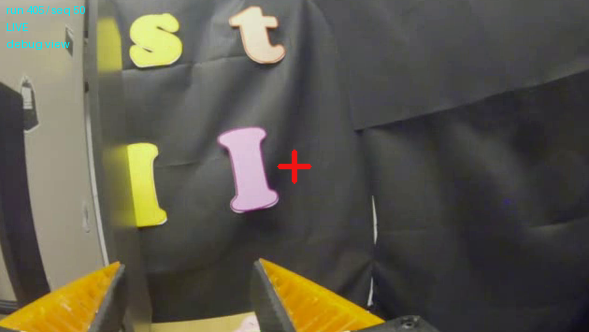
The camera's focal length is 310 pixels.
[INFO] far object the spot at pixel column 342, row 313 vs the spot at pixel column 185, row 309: spot at pixel column 185, row 309
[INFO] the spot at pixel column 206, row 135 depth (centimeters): 93.0
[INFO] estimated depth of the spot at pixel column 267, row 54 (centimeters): 100.2
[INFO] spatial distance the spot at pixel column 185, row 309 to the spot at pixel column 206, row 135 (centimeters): 66.7
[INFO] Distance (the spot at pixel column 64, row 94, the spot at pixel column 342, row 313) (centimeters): 37.7
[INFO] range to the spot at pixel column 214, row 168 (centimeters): 92.4
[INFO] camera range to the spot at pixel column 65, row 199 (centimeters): 25.1
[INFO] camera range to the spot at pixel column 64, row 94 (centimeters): 27.4
